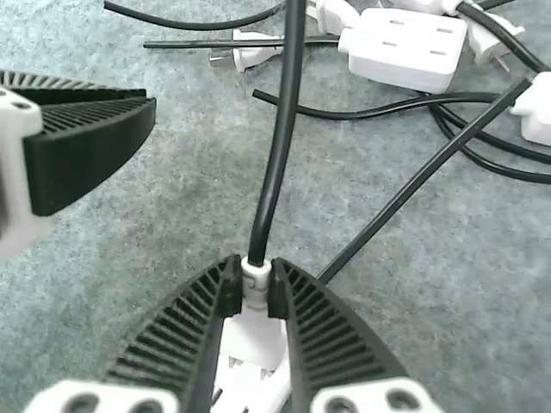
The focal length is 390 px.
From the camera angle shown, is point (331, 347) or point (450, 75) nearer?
point (331, 347)

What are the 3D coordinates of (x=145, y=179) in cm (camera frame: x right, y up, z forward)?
(-7.6, 1.5, 21.4)

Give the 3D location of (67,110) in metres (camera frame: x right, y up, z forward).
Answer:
(-0.067, 0.030, 0.120)

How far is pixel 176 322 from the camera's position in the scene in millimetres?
96

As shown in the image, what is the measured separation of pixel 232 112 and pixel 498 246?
15.2 cm

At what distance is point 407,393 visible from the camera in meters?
0.076

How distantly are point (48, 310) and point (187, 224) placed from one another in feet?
0.261

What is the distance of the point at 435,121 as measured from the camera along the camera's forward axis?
199 millimetres

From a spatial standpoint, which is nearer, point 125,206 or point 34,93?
point 34,93

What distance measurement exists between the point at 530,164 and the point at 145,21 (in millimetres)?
243

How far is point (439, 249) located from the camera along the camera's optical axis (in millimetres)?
173

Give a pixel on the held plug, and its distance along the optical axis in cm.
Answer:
(256, 325), 13.2 cm

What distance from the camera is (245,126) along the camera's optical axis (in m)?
0.216

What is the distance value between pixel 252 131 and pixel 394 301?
11.5cm

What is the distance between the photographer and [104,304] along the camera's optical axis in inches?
7.47

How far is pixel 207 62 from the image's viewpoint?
0.240m

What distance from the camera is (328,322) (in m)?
0.099

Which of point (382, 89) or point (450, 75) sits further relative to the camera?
point (382, 89)
